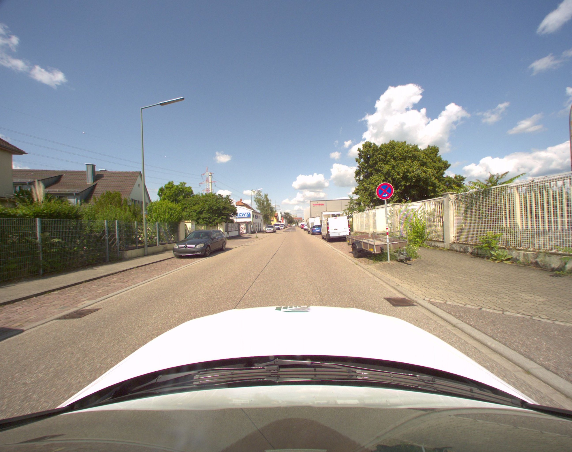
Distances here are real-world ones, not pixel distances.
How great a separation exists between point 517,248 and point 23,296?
1354cm

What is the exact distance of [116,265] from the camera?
8992 millimetres

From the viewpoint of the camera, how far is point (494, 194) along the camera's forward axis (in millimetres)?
7081

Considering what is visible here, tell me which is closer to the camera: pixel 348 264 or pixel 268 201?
pixel 348 264

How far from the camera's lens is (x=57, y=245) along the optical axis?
809 cm

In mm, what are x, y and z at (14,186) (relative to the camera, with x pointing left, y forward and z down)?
(19173, 14867, -2600)

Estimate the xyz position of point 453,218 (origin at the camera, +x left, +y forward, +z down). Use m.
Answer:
(-6.66, 8.74, -0.27)

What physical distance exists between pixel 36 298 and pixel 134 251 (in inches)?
257

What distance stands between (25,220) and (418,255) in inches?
544

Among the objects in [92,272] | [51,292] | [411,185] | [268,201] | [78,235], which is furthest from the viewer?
[268,201]

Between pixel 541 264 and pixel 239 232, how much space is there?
102 ft

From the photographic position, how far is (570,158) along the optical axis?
8467 mm

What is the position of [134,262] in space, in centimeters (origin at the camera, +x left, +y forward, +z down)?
(713, 982, 169)

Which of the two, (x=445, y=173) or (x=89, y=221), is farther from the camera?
(x=445, y=173)

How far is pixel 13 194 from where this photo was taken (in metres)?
14.8

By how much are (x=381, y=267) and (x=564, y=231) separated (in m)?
4.53

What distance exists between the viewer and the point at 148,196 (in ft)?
109

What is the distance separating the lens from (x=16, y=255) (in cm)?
703

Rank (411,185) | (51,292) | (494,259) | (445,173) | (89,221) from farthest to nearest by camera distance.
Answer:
(445,173) → (411,185) → (89,221) → (494,259) → (51,292)

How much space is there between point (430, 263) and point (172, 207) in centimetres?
1583

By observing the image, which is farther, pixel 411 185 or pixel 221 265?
pixel 411 185

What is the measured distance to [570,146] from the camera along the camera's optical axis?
848cm

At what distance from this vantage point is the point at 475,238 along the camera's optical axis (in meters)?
7.67
